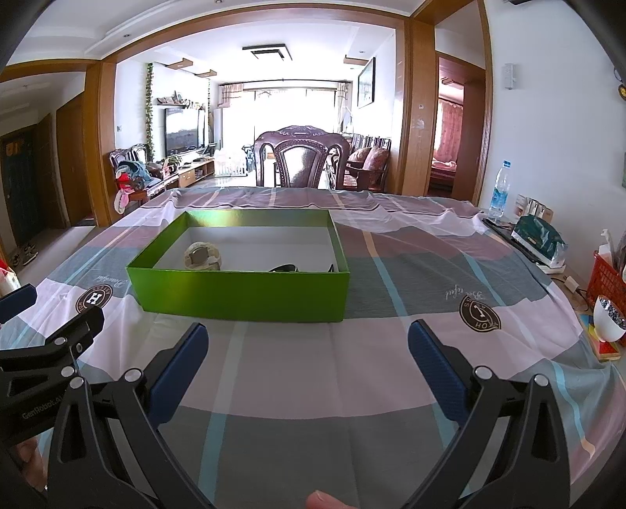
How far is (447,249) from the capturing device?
0.442 m

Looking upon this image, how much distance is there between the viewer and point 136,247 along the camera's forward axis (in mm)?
432

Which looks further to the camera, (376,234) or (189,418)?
(376,234)

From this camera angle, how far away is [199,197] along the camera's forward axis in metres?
0.732

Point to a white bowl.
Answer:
[608,319]

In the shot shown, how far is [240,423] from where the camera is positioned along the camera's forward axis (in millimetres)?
167

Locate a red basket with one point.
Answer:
(608, 280)

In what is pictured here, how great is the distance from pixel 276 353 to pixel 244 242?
0.840 feet

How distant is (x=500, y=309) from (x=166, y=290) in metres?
0.490

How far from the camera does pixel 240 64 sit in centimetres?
355.7

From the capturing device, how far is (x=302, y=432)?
166 millimetres

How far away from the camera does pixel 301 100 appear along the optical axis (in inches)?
190.10

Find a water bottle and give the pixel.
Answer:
(499, 194)

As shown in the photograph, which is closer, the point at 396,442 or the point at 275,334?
the point at 396,442

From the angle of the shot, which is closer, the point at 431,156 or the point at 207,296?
the point at 207,296

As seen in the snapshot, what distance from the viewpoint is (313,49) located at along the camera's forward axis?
118.13 inches

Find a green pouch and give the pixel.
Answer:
(538, 239)

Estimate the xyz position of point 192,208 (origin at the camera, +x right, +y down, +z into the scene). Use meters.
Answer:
(-0.347, -0.138, 0.646)

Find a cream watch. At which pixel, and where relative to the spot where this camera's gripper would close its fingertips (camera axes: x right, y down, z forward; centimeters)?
(202, 255), offset (-18.0, -3.6, 24.4)

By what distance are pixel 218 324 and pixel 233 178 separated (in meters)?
4.581

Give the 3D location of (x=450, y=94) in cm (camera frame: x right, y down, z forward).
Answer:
(312.2, -354.5, 378.3)

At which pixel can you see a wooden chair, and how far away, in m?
(301,157), 1.059 m

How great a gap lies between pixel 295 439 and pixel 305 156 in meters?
1.086
